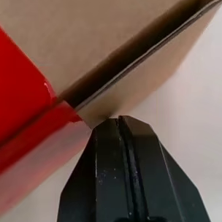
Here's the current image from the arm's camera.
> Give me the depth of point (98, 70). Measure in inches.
2.7 inches
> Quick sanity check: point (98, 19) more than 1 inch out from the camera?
yes
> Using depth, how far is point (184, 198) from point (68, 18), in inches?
2.0 inches
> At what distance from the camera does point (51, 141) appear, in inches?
2.9 inches
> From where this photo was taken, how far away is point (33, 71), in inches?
2.6 inches
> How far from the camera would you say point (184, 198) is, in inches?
2.4 inches
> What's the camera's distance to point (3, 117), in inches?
2.6 inches
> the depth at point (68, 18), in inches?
2.9 inches
